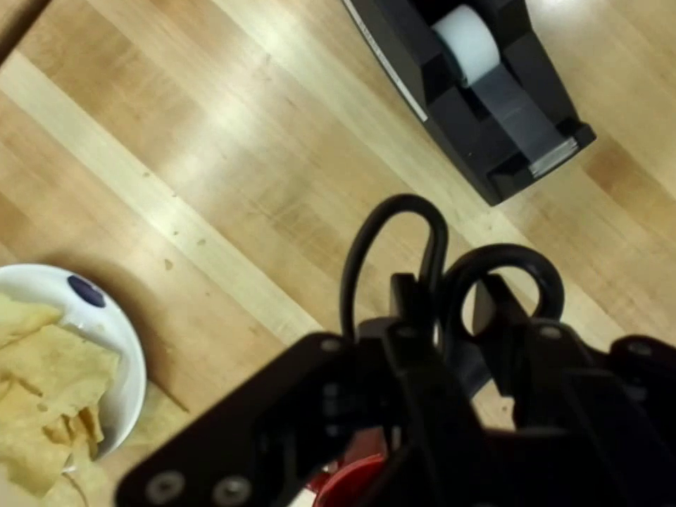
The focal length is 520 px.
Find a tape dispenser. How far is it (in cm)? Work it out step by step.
Position in the image: (458, 122)
Edges: (411, 108), (533, 31)
Size in the image = √((533 - 411)² + (108 - 31)²) = 144 px
Real size ≈ 7.1 cm
Depth = focal length × real size / size in the image = 520 × 7.1 / 144 = 25.6 cm
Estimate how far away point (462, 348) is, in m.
0.163
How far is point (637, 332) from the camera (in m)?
0.328
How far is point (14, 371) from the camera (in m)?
0.319
